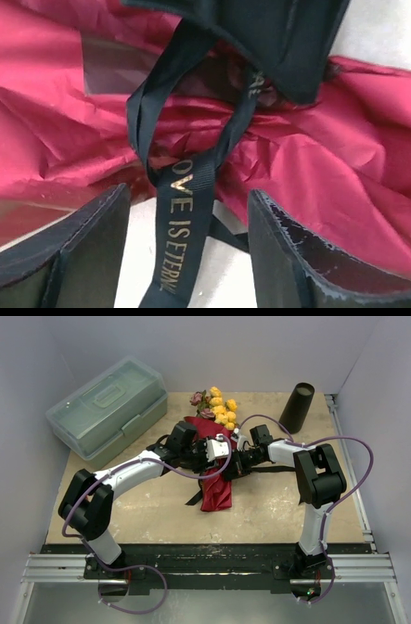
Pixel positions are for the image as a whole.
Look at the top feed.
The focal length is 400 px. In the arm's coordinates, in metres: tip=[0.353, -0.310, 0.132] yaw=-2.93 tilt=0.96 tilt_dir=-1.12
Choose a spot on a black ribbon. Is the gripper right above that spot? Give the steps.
Black ribbon: at (176, 277)
Where the gripper would land: (214, 190)
Gap right in the picture ≈ -0.027 m
Gap up in the picture ≈ -0.045 m
Picture right, in the arm's axes = (cos(yaw), sin(yaw)) = (cos(-2.93), sin(-2.93)) = (-0.978, -0.210)
Picture up, in the arm's axes = (-sin(yaw), cos(yaw)) = (0.210, -0.978)
Move = gap right × picture right + gap up × picture up = -0.027 × (-0.978, -0.210) + (-0.045) × (0.210, -0.978) = (0.017, 0.050) m
Goal = tip + move = (0.353, -0.310) + (0.017, 0.050) = (0.370, -0.260) m
Distance to move = √(0.017² + 0.050²) = 0.053 m
Lined up (within 0.02 m)? 0.053 ≥ 0.02, so no
